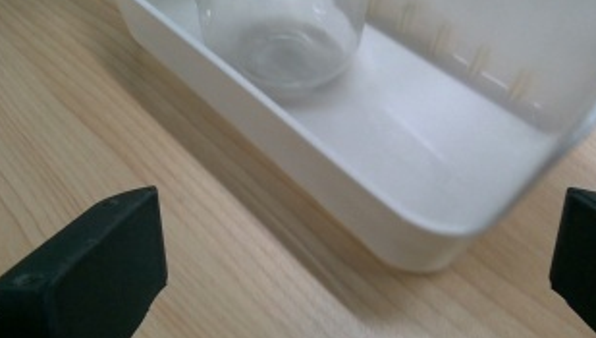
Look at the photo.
Straight-line distance, the surface at <500, 43> to the jar @ <284, 22>: 11.5 cm.
As far as I can tell, the jar @ <284, 22> is 17.5 cm from the camera.
The distance between the camera and the surface at <377, 64> comes out to 23.6 cm.
